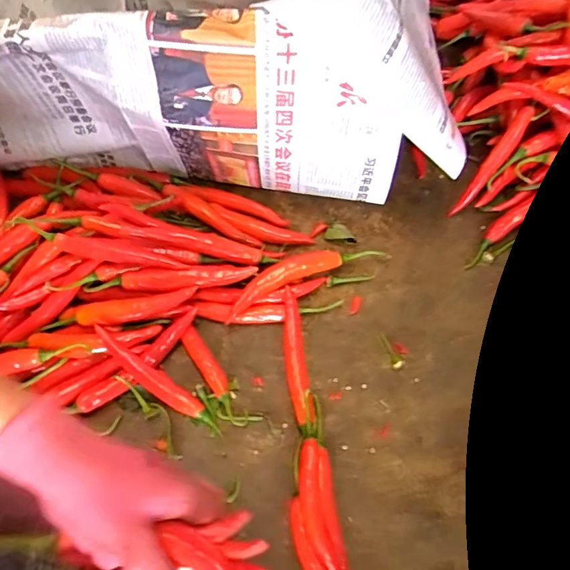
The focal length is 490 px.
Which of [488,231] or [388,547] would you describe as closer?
[388,547]

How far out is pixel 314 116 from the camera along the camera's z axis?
47.8 cm

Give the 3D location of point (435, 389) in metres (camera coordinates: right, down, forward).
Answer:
(0.153, 0.106, 0.502)

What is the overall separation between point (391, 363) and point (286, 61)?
305mm

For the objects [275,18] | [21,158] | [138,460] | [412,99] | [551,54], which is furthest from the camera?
[21,158]

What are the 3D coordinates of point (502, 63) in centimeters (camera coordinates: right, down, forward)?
(23.9, -24.4, 54.4)

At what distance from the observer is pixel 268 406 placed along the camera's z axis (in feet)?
1.629

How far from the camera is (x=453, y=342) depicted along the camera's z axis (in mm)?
520

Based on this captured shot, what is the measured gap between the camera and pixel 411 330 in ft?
1.746

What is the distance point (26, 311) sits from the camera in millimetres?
533

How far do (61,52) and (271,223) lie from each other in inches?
10.62

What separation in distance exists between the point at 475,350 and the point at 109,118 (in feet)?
1.510

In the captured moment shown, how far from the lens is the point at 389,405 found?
1.619 ft

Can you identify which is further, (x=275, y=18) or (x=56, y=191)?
(x=56, y=191)

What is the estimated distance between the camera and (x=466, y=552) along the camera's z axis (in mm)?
430

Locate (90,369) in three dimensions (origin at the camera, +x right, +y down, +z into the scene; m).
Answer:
(-0.197, 0.086, 0.500)

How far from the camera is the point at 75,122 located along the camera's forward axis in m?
0.545

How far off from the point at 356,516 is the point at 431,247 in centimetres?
29.7

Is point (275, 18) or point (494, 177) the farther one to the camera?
point (494, 177)

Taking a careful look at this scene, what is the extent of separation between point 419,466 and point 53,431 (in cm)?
32.7

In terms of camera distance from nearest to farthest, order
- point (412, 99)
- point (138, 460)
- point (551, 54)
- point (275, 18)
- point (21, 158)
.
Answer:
point (138, 460)
point (275, 18)
point (412, 99)
point (551, 54)
point (21, 158)

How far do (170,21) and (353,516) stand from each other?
18.16 inches

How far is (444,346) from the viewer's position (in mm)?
518
